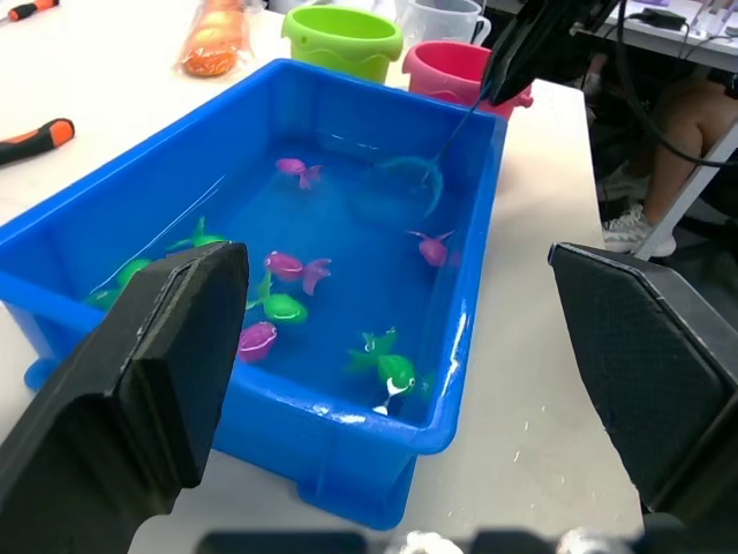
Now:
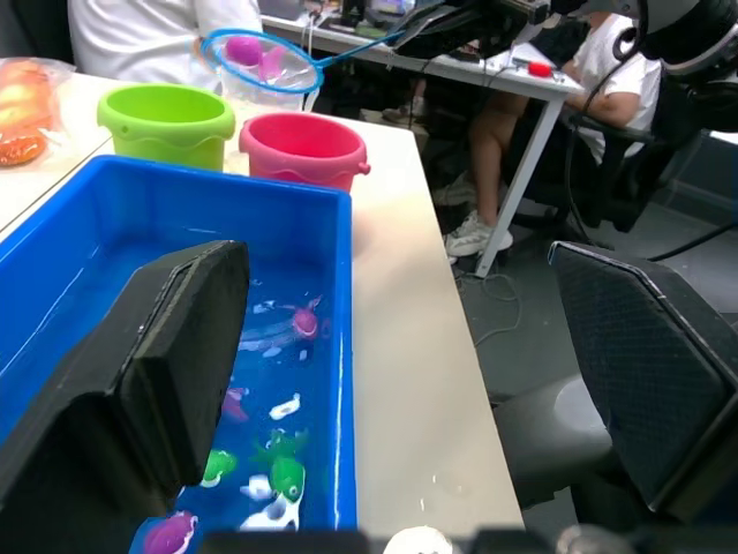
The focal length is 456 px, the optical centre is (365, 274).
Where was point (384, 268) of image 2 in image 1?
[528, 212]
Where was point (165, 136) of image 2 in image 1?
[336, 49]
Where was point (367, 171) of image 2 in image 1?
[528, 104]
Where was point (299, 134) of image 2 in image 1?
[463, 67]
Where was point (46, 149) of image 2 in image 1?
[235, 65]
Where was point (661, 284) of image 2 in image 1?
on the gripper
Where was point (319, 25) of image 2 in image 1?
out of view
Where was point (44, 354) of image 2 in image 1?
[207, 217]
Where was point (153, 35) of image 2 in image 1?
out of view
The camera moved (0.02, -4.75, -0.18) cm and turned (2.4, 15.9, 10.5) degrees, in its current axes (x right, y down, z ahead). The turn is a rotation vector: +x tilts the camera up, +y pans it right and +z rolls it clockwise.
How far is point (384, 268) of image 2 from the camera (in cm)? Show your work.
Match in image 1: (528, 212)
Lens distortion: small
With the camera's turn undone = (528, 212) rotated by (-2.4, -15.9, -10.5) degrees = (384, 218)
Parallax in y = 218 - 268 = -50 px
Pixels from centre = 218 - 274 = -56 px
Depth = (focal length * move down - pixels from centre * move ahead) / parallax = (456 * (-4.75) - (-56) * (-0.18)) / (-50) = (-2166 - 10.08) / (-50) = -2176.08 / (-50) = 43.5 cm
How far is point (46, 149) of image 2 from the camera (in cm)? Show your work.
Match in image 1: (235, 65)
Lens distortion: small
With the camera's turn undone = (235, 65) rotated by (-2.4, -15.9, -10.5) degrees = (46, 103)
Parallax in y = 103 - 149 = -46 px
Pixels from centre = 103 - 274 = -171 px
Depth = (focal length * move down - pixels from centre * move ahead) / parallax = (456 * (-4.75) - (-171) * (-0.18)) / (-46) = (-2166 - 30.78) / (-46) = -2196.78 / (-46) = 47.8 cm
